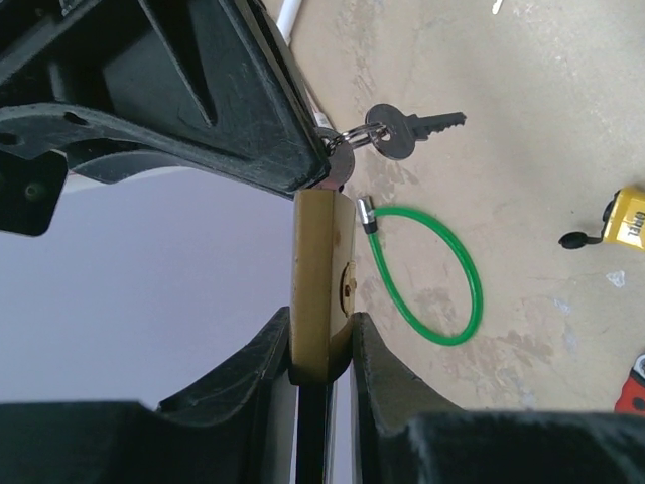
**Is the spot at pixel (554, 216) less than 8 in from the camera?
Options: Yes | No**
No

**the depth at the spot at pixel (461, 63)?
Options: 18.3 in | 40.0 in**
18.3 in

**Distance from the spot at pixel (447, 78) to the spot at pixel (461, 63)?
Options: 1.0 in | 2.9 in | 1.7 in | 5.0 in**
1.0 in

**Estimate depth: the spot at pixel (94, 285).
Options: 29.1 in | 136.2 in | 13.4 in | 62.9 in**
29.1 in

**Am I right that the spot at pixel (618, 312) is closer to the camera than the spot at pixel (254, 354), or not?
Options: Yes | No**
No

